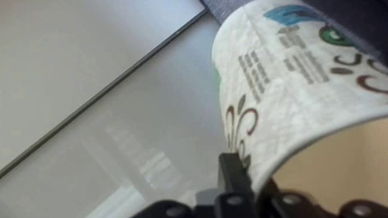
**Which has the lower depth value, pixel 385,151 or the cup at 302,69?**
cup at 302,69

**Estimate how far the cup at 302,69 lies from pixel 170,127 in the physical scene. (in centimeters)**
128.4

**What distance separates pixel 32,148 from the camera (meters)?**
1.300

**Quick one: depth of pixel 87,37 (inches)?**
55.9

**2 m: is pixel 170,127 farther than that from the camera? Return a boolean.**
false

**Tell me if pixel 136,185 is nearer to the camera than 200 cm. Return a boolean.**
true

